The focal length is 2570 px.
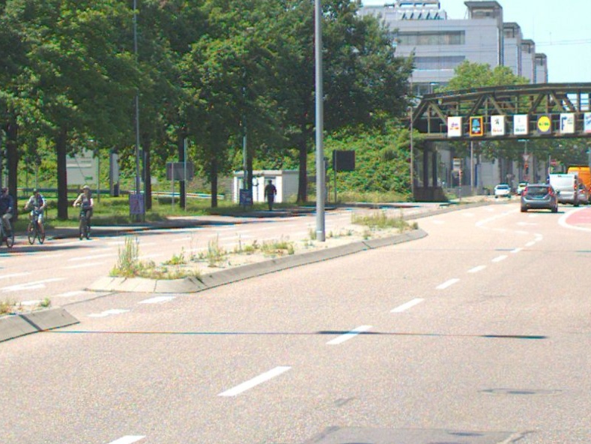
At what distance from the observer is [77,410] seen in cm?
1714

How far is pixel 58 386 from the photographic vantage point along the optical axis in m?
19.2

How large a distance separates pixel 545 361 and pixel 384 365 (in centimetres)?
167

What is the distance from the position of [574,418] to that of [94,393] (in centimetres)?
355

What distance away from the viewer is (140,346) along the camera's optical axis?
23726 millimetres

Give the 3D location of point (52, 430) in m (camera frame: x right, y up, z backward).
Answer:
(-1.51, -1.28, -15.98)

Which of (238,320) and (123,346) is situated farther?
(238,320)

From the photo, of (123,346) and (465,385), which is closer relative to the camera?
(465,385)

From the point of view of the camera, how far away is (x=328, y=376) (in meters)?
20.6

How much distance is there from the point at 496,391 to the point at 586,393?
0.70 meters

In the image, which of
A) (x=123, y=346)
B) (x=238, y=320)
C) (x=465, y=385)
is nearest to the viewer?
(x=465, y=385)

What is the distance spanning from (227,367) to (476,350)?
129 inches

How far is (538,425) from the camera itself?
16.8 metres

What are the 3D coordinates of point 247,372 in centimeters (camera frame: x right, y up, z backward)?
(-39, -121, -2087)

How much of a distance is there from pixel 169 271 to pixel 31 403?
1694 cm

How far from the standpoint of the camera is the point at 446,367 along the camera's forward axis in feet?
71.2

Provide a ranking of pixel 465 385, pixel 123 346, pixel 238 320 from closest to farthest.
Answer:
pixel 465 385, pixel 123 346, pixel 238 320

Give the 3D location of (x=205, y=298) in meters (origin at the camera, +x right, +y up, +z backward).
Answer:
(-1.13, -0.96, -32.35)

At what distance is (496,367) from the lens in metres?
21.7

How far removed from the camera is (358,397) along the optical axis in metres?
18.8

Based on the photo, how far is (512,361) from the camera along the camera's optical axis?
22683mm

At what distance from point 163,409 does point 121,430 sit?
4.69 feet
